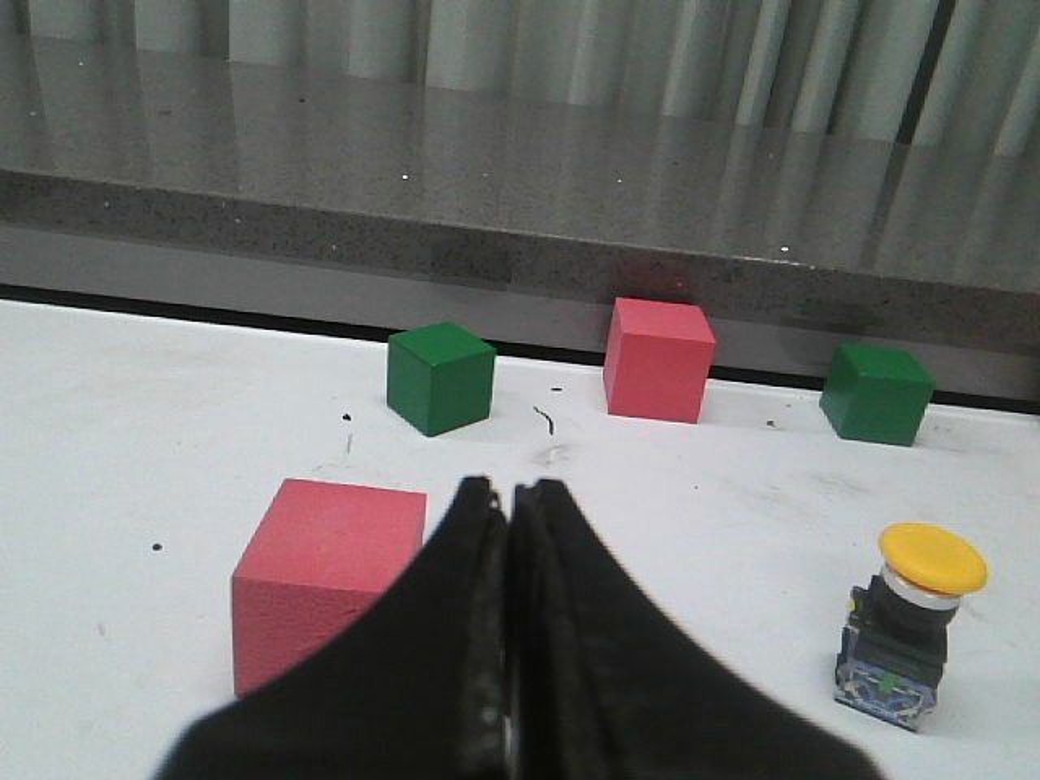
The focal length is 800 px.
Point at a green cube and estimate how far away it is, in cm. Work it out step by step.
Position in the image: (439, 364)
Edges: (441, 324), (441, 433)
Size in the image = 433 − 324 = 109 px
Real size ≈ 6.8 cm
Depth = focal length × real size ÷ size in the image = 800 × 6.8 ÷ 109 = 49.9 cm
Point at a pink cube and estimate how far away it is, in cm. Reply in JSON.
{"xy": [658, 342], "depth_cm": 49.7}
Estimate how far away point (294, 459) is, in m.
0.44
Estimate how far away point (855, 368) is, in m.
0.52
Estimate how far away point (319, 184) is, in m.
0.59
